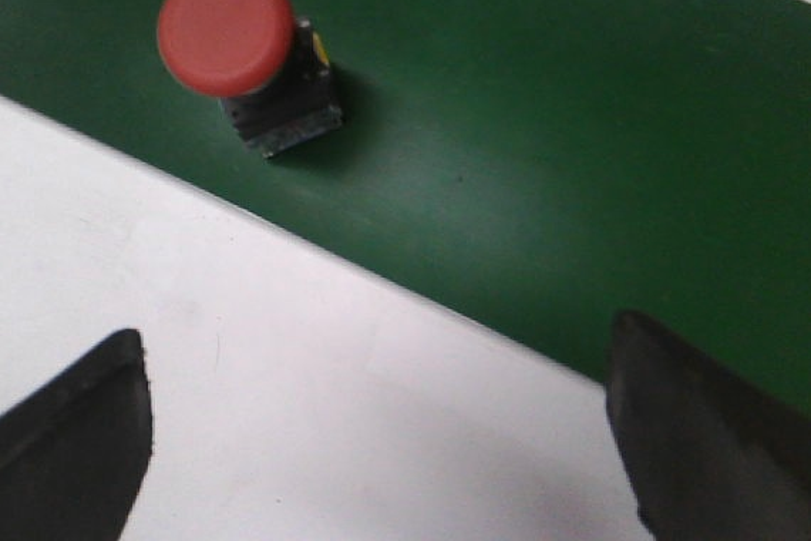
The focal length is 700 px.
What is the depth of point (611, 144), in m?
0.245
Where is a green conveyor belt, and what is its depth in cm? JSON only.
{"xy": [585, 134], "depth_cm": 24.6}
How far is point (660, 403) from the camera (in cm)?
9.6
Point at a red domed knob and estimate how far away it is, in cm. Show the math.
Position in the image: (225, 22)
Edges: (158, 29), (293, 29)
Apparent size = 293 - 158 = 135 px
True size ≈ 3.8 cm
Depth = focal length · true size / apparent size = 700 · 3.8 / 135 = 19.7 cm
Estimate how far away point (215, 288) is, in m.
0.325
